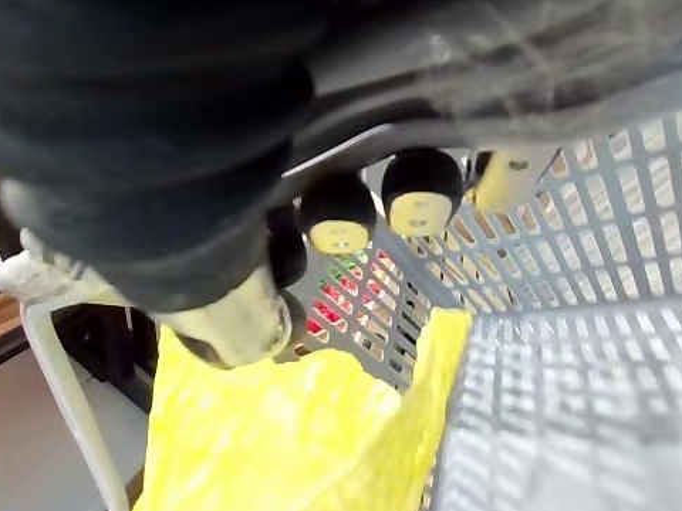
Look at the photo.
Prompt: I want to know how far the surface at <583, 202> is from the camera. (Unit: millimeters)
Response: 270 millimeters.

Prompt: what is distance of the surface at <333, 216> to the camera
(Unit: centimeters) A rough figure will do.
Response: 9 centimeters.

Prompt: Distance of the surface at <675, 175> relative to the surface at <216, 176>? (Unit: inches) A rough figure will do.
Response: 9 inches.

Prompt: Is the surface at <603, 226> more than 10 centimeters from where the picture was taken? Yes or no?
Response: Yes.

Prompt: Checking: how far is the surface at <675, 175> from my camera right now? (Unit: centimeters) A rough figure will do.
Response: 21 centimeters.

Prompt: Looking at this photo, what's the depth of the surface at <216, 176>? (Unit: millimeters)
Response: 61 millimeters.

